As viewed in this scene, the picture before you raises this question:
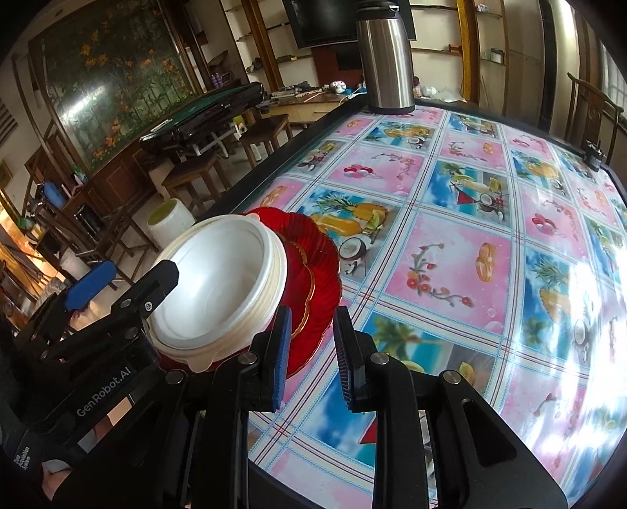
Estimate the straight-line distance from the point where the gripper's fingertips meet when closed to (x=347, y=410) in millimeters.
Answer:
95

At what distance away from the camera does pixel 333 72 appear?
6.651 feet

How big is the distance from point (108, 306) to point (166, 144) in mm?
1304

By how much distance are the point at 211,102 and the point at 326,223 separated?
1721mm

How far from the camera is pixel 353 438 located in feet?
0.475

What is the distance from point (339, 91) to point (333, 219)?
2.373 metres

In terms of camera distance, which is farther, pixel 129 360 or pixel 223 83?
pixel 223 83

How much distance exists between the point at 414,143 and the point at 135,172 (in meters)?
2.861

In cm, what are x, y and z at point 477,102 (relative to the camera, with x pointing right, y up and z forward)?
(149.0, 137.4, 144.0)

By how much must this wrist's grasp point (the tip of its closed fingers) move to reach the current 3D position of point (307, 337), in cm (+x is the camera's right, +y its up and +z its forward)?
(-0.3, -2.3, 4.0)

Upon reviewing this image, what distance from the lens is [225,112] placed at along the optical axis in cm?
146.3

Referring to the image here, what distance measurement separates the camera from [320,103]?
2032 mm

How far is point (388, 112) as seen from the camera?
0.490 meters

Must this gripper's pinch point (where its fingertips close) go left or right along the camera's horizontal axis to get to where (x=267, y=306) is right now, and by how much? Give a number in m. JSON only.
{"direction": "left", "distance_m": 0.031}

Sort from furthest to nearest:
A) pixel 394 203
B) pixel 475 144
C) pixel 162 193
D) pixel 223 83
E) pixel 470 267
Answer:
pixel 223 83 > pixel 162 193 > pixel 475 144 > pixel 394 203 > pixel 470 267

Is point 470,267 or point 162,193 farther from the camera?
point 162,193

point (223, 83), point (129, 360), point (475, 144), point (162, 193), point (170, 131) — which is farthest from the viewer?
point (223, 83)

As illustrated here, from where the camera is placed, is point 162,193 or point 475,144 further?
point 162,193

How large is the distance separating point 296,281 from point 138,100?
3.131 meters

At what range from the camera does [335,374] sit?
0.183 metres

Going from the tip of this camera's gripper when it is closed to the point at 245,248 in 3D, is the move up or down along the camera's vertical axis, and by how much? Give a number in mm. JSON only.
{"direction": "up", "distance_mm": 44}

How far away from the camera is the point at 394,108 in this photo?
481 millimetres

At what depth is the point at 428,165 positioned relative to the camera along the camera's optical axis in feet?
1.091

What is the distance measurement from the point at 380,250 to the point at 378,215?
0.054 m

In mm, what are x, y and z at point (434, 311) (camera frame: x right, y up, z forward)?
(112, -50, 196)

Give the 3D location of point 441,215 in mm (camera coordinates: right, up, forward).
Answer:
(159, 49, 262)

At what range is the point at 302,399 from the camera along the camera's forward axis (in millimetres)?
174
